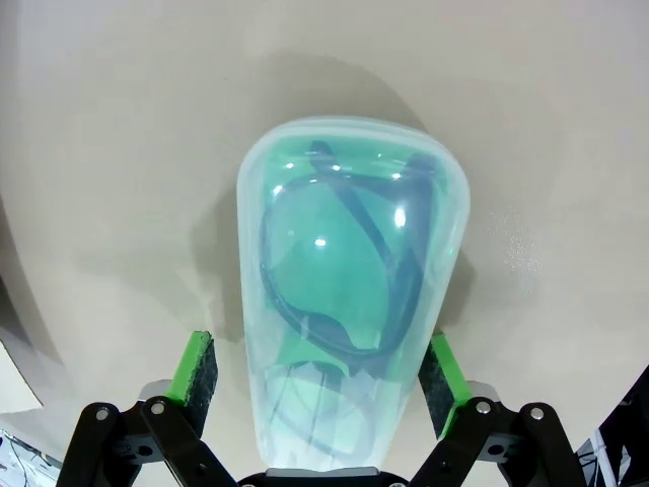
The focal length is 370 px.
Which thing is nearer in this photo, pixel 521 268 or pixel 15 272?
pixel 521 268

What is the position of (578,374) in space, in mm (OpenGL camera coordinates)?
(132, -65, -152)

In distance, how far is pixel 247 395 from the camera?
0.176 m

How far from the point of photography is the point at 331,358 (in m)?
0.123

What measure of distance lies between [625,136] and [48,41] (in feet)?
0.710

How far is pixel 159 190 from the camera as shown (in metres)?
0.123

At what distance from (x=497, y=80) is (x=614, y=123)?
1.91 inches

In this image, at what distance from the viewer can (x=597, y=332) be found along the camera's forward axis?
137 mm

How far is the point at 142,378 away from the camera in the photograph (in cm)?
18.2

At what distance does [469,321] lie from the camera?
0.139 m

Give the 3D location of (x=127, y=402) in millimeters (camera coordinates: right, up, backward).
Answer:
(-128, -98, -199)

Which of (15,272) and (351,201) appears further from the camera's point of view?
(15,272)

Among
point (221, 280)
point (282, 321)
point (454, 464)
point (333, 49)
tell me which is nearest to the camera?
point (454, 464)

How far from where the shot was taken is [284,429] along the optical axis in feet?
0.458

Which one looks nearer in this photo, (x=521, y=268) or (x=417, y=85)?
(x=417, y=85)

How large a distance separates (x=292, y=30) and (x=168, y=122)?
5.0cm

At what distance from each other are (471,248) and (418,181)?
39 mm

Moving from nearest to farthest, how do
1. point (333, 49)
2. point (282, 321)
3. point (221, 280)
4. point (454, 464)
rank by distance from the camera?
1. point (454, 464)
2. point (333, 49)
3. point (282, 321)
4. point (221, 280)

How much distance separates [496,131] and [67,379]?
0.282 meters

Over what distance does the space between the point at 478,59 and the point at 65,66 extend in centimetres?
14.3

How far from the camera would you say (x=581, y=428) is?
17.8 centimetres

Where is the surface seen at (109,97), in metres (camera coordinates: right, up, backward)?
(-0.076, 0.054, -0.106)

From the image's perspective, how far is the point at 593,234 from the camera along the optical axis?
114 mm
